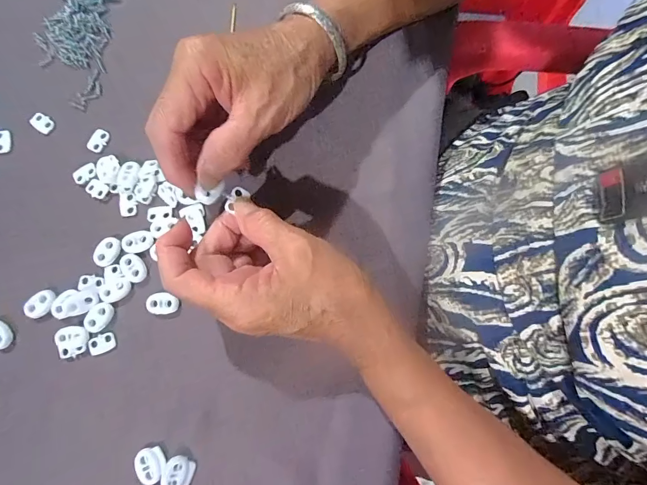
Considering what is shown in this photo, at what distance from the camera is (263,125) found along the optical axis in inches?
8.12

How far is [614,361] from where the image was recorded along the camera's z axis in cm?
16.8

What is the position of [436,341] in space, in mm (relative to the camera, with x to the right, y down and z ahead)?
(90, 79, 290)

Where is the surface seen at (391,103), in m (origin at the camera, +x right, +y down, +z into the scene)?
(0.055, -0.112, 0.291)

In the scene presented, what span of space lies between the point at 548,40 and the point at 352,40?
20.0 cm

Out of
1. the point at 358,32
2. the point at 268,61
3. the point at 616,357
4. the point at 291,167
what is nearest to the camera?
the point at 616,357

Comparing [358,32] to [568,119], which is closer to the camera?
[568,119]

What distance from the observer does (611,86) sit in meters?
0.191

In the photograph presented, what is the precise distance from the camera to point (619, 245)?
16.9cm

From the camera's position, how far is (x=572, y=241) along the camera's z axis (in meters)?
0.194

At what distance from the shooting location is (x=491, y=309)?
0.248 meters

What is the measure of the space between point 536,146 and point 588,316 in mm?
119

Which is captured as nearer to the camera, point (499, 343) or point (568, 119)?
point (568, 119)

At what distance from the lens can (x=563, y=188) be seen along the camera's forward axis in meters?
0.207

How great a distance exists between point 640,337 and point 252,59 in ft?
0.754

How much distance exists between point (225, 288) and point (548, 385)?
8.35 inches

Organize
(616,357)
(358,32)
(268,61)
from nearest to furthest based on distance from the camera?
(616,357) < (268,61) < (358,32)

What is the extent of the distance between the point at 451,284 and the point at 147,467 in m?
0.244

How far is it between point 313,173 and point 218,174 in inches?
3.39

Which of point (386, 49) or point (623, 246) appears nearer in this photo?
point (623, 246)

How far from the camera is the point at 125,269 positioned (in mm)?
264

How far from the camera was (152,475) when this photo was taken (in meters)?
0.238

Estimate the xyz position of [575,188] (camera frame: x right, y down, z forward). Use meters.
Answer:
(0.137, -0.029, 0.197)
